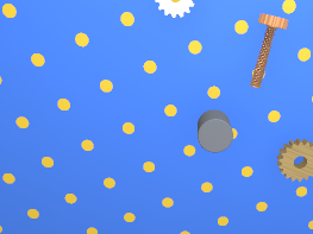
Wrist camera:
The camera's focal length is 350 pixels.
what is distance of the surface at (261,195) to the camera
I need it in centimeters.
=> 34.2 cm, roughly.
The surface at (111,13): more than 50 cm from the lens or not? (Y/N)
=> N
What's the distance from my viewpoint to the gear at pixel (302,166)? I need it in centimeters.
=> About 31.9 cm from the camera.
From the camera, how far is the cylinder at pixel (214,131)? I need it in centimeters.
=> About 29.5 cm.
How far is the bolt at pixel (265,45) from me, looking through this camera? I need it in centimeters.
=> 28.9 cm.
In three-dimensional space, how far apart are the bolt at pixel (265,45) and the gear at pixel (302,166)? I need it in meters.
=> 0.121 m
